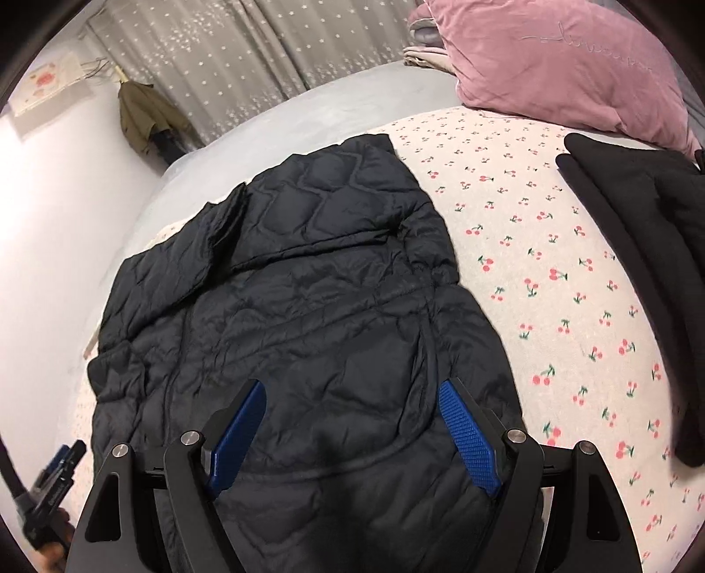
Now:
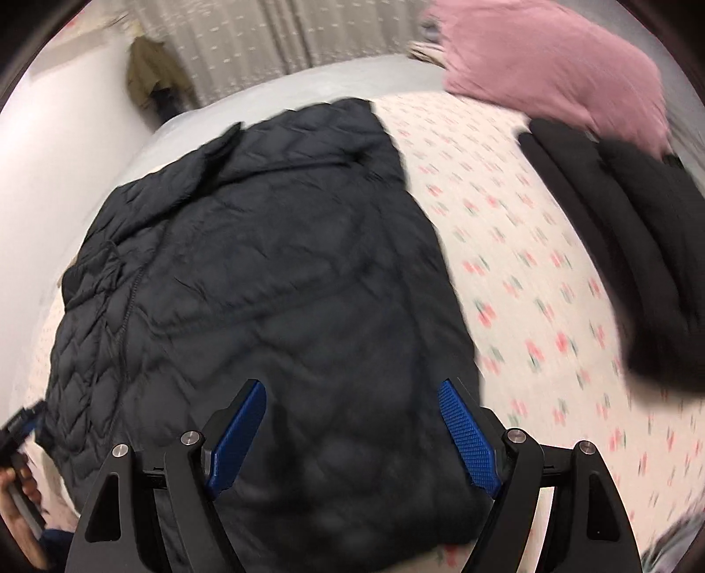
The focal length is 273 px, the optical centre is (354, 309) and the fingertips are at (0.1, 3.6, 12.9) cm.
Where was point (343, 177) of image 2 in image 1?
[379, 265]
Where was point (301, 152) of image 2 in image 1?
[322, 229]
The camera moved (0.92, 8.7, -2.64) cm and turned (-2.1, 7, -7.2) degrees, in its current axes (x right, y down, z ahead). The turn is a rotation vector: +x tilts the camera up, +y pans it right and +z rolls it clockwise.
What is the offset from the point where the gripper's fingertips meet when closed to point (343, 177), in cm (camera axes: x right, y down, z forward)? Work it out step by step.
Same point in image 1: (379, 265)
Lens distortion: too large to triangulate
Depth by eye ≈ 25.1 cm
Right of the camera ≈ -1.1 cm
Down from the camera ≈ -13.2 cm
From the fingertips = (right, down, depth) - fingertips = (-1.1, -13.2, 25.1) - (0.1, 3.6, 12.9) = (-1.2, -16.8, 12.2) cm
Would closing now pinch that exact spot? no
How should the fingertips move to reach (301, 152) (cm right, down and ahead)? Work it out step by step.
Same point in image 1: (322, 229)
Lens distortion: too large to triangulate
Depth by eye ≈ 27.2 cm
Right of the camera ≈ -6.1 cm
Down from the camera ≈ -18.0 cm
From the fingertips = (right, down, depth) - fingertips = (-6.1, -18.0, 27.2) - (0.1, 3.6, 12.9) = (-6.2, -21.6, 14.3) cm
Would closing now pinch that exact spot? no
